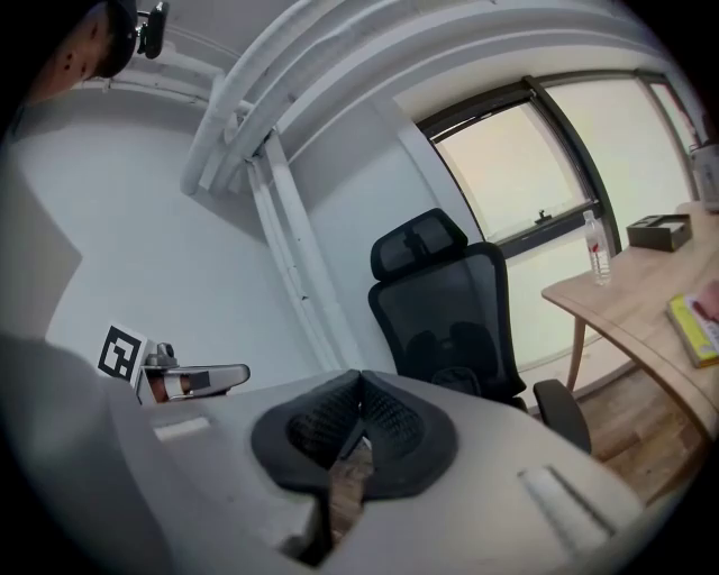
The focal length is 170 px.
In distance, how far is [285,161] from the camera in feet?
2.375

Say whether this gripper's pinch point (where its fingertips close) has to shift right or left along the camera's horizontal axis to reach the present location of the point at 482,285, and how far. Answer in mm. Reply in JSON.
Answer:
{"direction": "right", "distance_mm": 406}

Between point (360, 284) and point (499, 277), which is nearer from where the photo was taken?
point (499, 277)

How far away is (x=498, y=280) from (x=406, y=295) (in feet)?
1.090

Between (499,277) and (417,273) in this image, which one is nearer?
(499,277)

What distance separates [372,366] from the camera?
3.122ft

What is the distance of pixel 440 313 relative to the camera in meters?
0.569

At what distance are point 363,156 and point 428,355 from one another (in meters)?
0.943

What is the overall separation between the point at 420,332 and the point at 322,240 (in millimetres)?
692

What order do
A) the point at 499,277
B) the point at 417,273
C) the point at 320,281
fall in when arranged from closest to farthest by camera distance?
the point at 499,277 < the point at 417,273 < the point at 320,281

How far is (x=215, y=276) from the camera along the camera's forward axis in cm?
76.7

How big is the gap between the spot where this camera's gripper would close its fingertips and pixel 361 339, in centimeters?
87.6

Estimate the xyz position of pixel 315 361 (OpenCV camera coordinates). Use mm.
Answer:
(-314, 521, 1104)

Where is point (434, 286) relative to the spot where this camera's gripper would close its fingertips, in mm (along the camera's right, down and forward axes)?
(275, -50, 481)

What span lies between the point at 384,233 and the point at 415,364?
58.3cm

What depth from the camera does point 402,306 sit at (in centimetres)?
66.4

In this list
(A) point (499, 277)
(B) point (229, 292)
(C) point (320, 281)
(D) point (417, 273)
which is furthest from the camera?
(B) point (229, 292)

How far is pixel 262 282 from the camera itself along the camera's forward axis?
99.3 centimetres

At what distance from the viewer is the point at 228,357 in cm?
70.0

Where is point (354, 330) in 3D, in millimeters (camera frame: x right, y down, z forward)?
(-34, 255, 953)

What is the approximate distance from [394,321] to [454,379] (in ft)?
1.026

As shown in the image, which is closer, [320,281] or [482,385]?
[482,385]

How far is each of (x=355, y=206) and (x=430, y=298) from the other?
1.849 ft

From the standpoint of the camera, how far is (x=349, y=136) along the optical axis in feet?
2.366

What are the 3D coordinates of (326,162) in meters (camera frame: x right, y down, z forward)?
(-0.189, -0.690, 0.812)

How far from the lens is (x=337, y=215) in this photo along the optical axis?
0.852 meters

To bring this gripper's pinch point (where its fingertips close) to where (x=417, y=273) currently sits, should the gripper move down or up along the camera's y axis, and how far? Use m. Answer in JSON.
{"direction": "up", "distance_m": 0.102}
